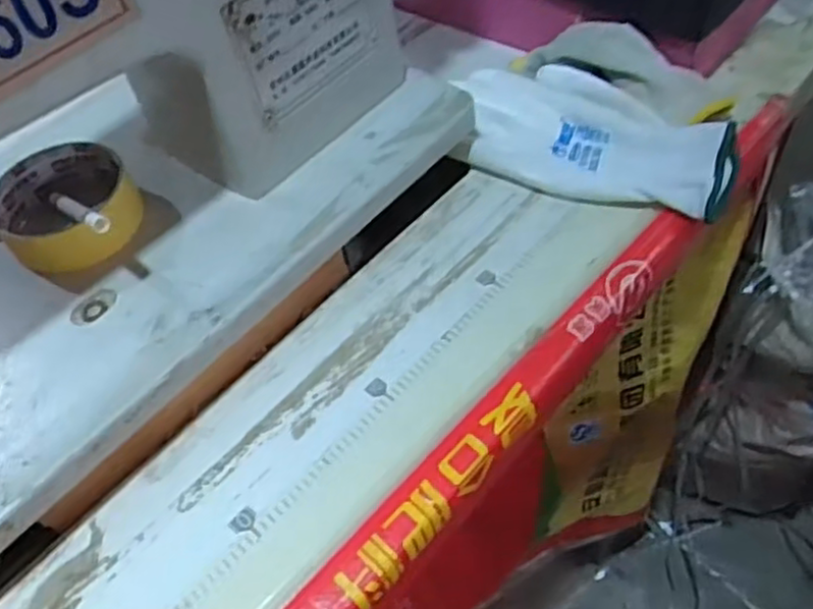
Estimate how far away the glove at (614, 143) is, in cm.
50.1
